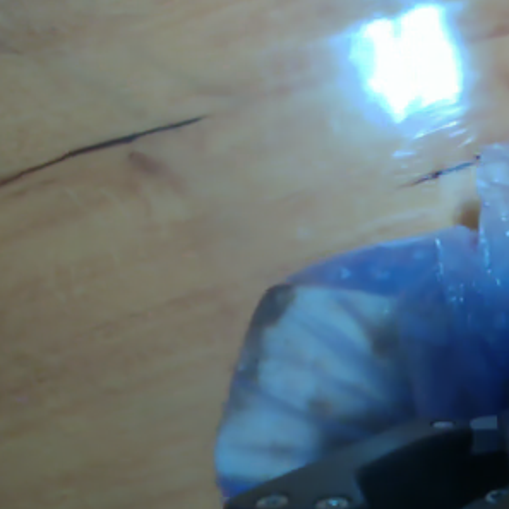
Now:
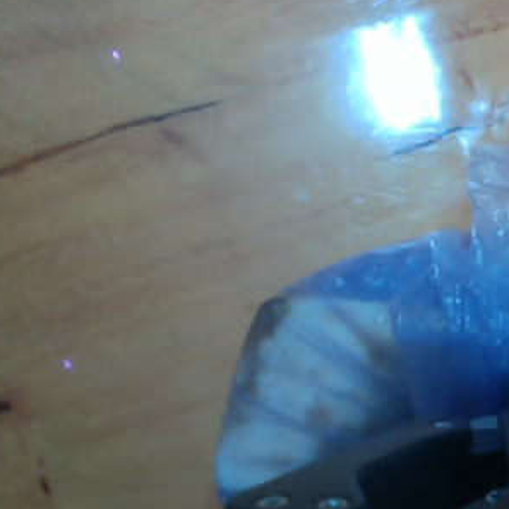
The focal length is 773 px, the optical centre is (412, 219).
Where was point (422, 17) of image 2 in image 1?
[456, 8]
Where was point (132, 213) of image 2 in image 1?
[97, 258]
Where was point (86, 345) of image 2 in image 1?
[45, 421]
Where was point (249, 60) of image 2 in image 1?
[239, 65]
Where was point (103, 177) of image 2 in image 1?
[60, 214]
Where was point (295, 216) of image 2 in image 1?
[300, 259]
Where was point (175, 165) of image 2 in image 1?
[149, 197]
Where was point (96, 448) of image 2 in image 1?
out of view
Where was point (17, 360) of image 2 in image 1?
out of view
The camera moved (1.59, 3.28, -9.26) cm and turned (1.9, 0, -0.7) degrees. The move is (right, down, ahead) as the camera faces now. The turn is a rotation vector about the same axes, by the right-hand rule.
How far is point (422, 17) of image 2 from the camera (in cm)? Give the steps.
Same point in image 1: (456, 8)
Lens distortion: small
Corrected for the turn = (456, 8) rotated by (-1.9, 0, 0.7) degrees = (458, 36)
Shift in x = 458 - 422 = 36 px
Pixels from centre = 458 - 412 = 46 px
Depth = (focal length * move right - pixels from centre * move ahead) / shift = (773 * 1.59 - 46 * (-9.26)) / 36 = (1229.07 - (-425.96)) / 36 = 1655.03 / 36 = 46.0 cm
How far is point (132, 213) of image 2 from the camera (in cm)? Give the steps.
Same point in image 1: (97, 258)
Lens distortion: small
Corrected for the turn = (97, 258) rotated by (-1.9, 0, 0.7) degrees = (96, 280)
Shift in y = 280 - 213 = 67 px
Pixels from centre = 280 - 219 = 61 px
Depth = (focal length * move down - pixels from centre * move ahead) / shift = (773 * 3.28 - 61 * (-9.26)) / 67 = (2535.44 - (-564.86)) / 67 = 3100.3 / 67 = 46.3 cm
